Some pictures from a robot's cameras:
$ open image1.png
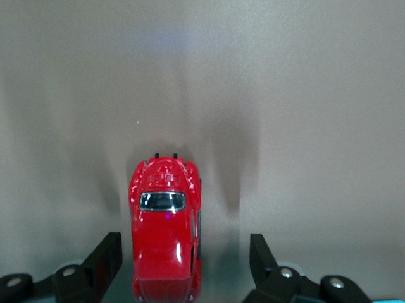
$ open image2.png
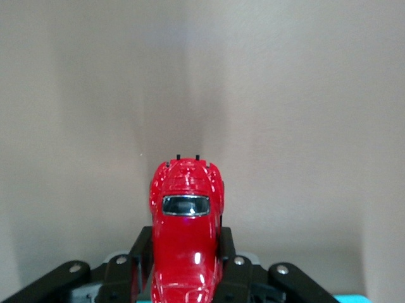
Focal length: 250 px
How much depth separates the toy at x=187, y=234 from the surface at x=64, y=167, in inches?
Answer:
3.7 inches
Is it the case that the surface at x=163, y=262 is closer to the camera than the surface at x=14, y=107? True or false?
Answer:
True
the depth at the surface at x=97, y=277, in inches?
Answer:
4.4 inches
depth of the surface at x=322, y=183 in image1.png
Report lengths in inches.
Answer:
6.4 inches
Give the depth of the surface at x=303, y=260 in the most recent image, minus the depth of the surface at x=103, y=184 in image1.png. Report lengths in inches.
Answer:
2.8 inches
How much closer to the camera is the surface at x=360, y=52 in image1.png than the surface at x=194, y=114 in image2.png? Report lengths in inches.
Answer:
2.5 inches
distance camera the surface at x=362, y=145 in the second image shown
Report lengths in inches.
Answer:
8.0 inches
